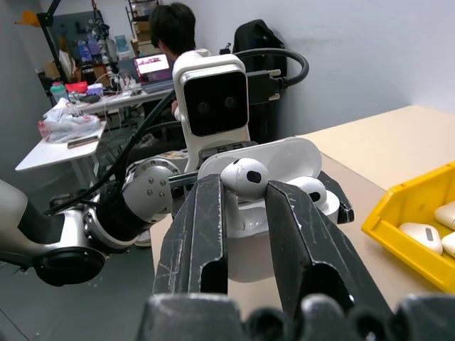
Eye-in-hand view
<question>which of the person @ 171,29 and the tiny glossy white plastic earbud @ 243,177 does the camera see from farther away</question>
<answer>person</answer>
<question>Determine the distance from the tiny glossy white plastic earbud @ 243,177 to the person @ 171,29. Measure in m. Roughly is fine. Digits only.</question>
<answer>1.30</answer>
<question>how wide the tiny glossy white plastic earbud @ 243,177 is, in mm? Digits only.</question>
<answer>16</answer>
